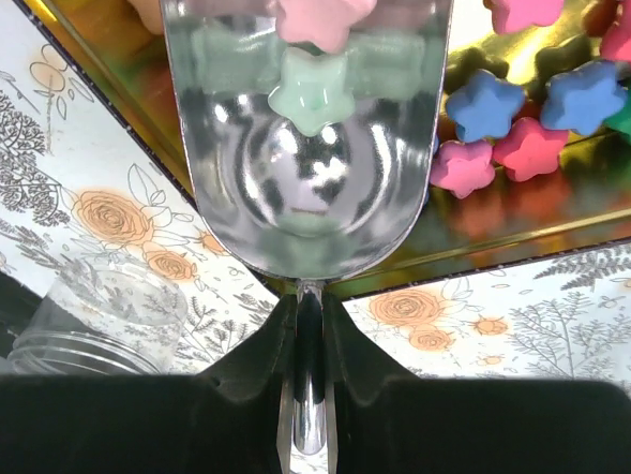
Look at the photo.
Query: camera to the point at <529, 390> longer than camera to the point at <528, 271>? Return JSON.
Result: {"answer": false}
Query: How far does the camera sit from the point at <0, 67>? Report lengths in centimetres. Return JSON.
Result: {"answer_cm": 16.2}
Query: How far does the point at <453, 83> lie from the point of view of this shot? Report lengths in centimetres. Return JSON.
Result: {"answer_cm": 14.5}
